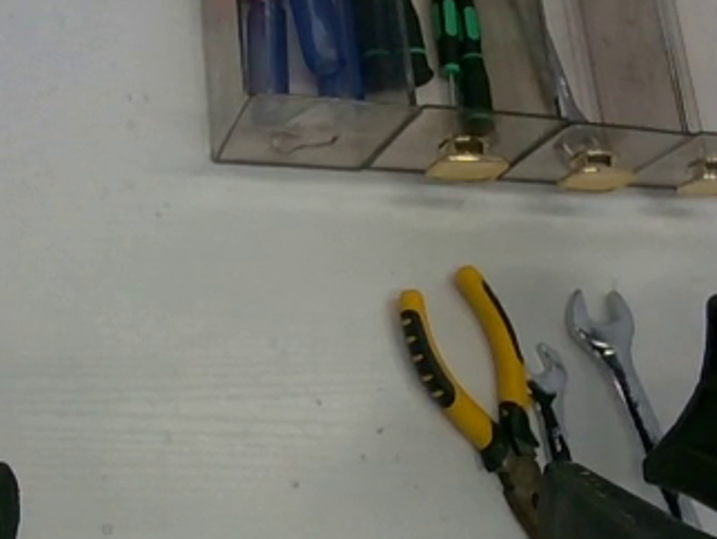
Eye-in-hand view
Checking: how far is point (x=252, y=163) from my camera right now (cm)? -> 42.2 centimetres
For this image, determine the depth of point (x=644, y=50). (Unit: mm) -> 493 millimetres
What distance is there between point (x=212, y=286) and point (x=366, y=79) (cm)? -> 12.9 centimetres
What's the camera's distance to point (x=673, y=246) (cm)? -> 51.9 centimetres
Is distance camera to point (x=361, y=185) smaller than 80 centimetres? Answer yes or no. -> yes
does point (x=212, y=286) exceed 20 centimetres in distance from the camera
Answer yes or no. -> yes
